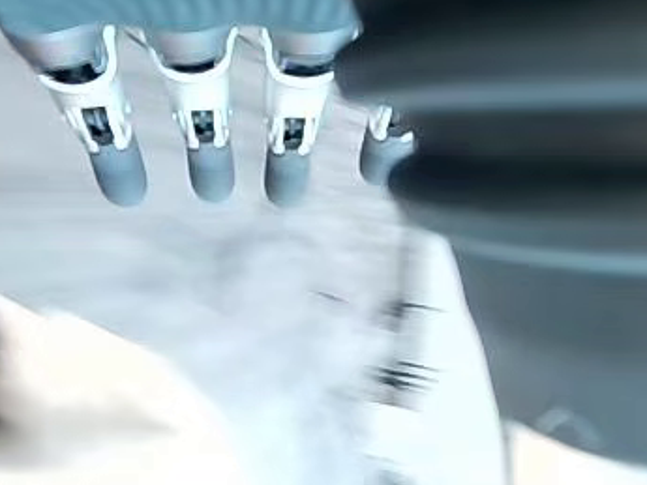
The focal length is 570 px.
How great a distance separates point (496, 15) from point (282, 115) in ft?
0.29

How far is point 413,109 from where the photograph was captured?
0.09 metres

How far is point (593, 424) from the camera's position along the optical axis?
122 millimetres

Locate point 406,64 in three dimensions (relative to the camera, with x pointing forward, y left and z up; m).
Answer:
(0.080, -0.011, 0.024)

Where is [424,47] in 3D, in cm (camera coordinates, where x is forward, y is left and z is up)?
(7.8, -1.3, 2.6)

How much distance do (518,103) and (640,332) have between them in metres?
0.05

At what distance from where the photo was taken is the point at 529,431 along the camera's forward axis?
0.456 feet

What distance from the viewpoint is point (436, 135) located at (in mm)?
96

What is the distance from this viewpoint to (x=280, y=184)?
19.9 cm

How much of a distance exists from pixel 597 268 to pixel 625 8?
2.16 inches

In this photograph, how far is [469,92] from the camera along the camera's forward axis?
0.258ft

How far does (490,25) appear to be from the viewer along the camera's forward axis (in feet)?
0.22

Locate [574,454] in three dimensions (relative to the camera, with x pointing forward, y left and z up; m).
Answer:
(0.142, -0.058, -0.050)

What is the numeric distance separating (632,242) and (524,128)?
0.02 meters

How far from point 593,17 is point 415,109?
0.03 metres

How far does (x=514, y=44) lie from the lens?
0.222 ft

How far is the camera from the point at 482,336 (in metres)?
0.13
